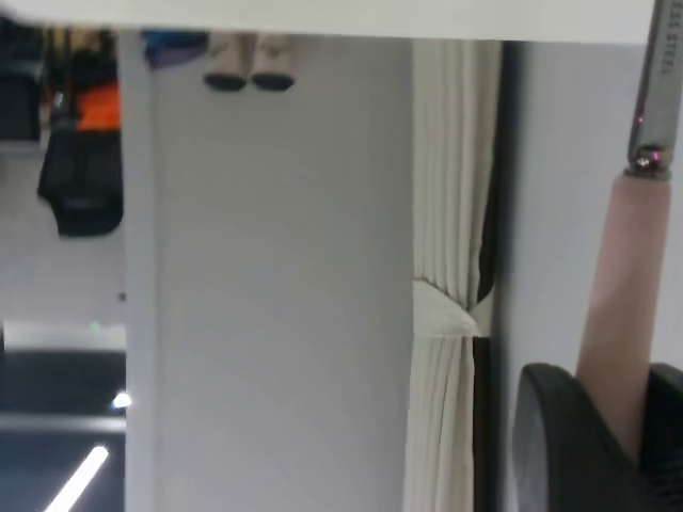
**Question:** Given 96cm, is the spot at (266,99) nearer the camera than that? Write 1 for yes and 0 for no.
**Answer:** 0

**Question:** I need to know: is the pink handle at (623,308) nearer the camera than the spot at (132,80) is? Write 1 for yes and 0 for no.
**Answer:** 1

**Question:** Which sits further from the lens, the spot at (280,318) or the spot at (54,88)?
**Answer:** the spot at (54,88)

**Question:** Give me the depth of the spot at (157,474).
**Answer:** 151cm

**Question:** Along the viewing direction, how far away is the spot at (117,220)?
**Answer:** 285cm

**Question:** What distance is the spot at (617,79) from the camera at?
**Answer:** 71cm

